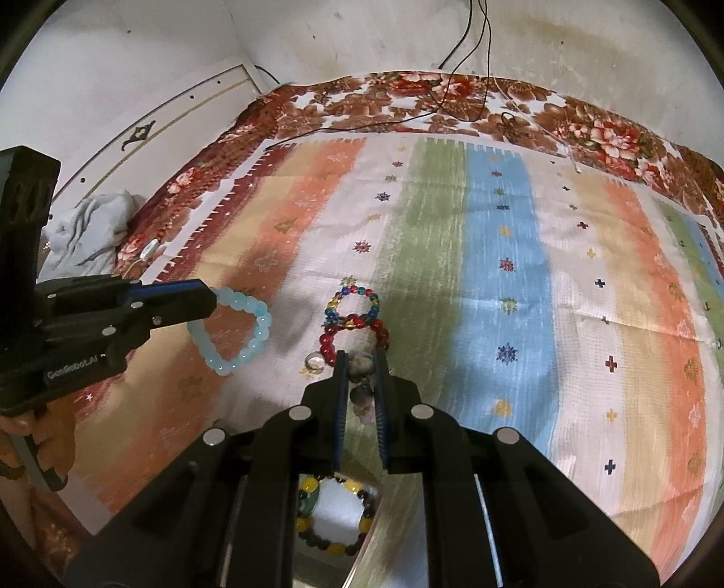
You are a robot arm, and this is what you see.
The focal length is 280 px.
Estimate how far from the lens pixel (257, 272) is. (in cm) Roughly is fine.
37 cm.
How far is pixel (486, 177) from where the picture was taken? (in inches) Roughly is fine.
17 in.
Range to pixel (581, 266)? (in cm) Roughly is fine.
29 cm.
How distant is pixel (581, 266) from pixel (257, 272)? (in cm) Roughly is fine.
45 cm.
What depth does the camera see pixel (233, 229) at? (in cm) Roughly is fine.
45 cm.
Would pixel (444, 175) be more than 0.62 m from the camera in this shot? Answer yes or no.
No.
